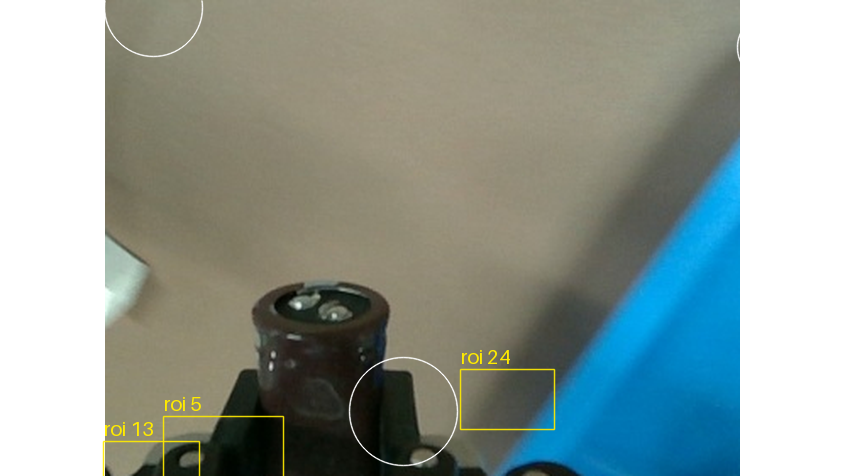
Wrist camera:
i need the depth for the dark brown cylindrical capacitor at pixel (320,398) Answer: 13.7 cm
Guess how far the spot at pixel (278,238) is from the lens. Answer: 27.4 cm
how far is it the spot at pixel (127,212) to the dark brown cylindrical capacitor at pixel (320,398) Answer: 18.4 cm
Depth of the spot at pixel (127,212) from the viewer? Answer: 27.9 cm
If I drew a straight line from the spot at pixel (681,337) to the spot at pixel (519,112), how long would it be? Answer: 10.6 cm
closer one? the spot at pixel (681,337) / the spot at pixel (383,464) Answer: the spot at pixel (383,464)
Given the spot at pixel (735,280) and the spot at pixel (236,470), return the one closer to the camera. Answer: the spot at pixel (236,470)
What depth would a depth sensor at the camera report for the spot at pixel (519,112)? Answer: 24.5 cm
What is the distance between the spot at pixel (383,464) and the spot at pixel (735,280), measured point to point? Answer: 17.1 cm
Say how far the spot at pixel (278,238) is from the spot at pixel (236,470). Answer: 15.6 cm
